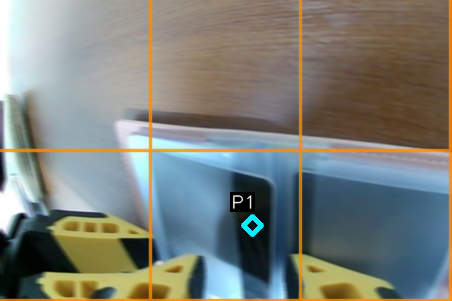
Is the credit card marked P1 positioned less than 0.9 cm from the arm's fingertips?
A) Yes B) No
B) No
